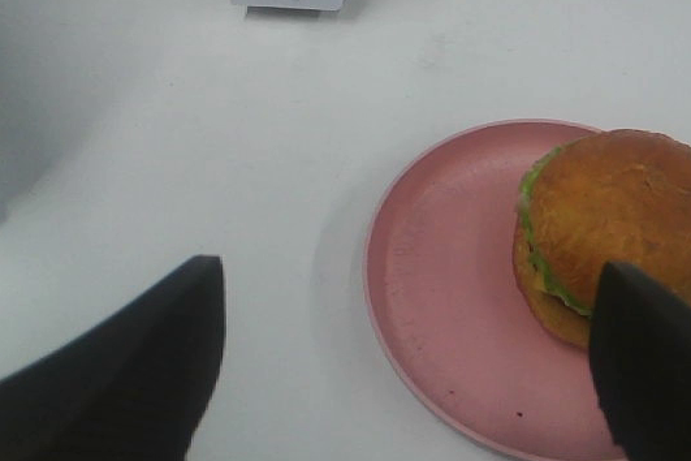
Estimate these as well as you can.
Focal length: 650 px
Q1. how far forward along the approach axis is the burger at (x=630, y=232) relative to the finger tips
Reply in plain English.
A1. Depth-wise, along the approach, the burger at (x=630, y=232) lies in front of the fingers by 14.0 cm.

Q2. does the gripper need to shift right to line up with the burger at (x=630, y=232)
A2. Yes.

